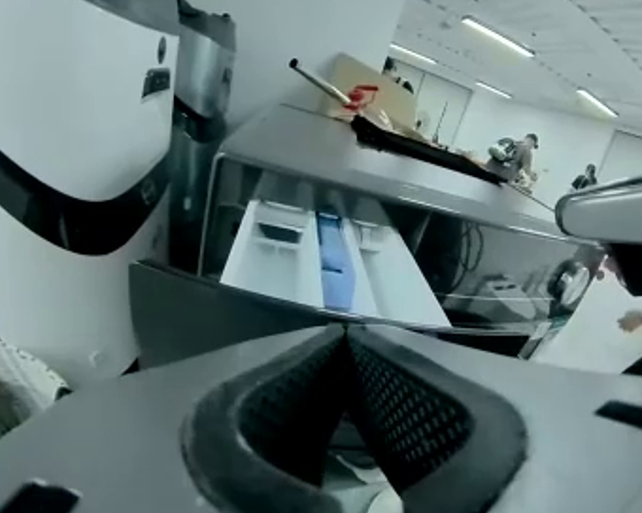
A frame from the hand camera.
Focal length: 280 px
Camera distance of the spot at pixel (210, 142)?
105.6 cm
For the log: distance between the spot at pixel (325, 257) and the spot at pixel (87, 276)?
43.2 cm
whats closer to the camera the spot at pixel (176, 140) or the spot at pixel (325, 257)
The spot at pixel (325, 257)
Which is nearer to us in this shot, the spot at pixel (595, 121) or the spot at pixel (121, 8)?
The spot at pixel (121, 8)
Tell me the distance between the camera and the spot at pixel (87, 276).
42.0 cm
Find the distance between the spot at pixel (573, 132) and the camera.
385.3 cm
